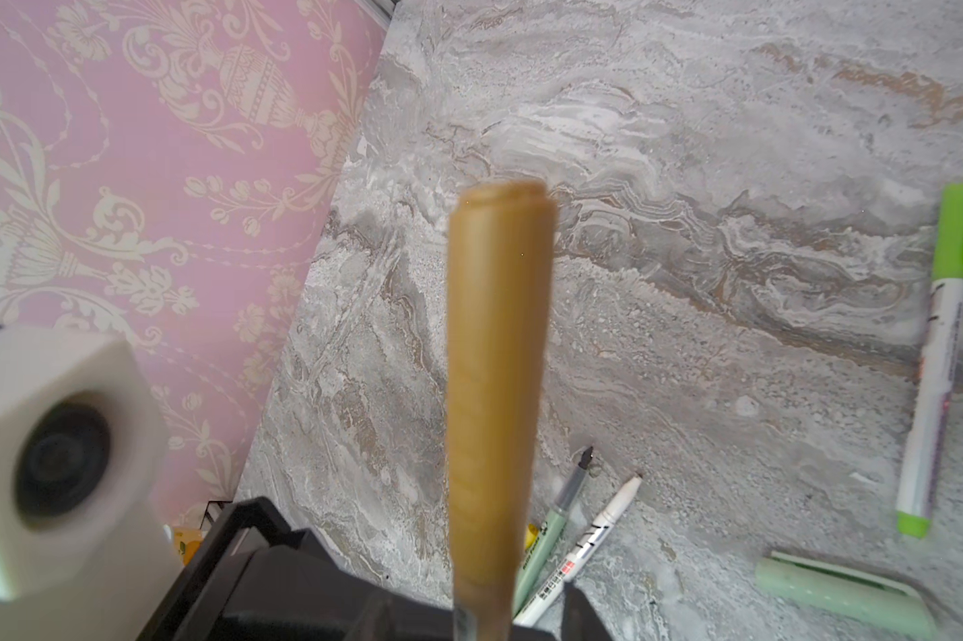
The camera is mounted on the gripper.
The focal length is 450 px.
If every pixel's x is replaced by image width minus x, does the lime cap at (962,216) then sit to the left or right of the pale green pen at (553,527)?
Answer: left
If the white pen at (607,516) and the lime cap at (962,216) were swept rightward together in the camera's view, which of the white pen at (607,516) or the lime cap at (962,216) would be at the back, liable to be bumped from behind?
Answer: the white pen
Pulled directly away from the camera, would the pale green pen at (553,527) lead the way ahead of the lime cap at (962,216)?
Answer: yes
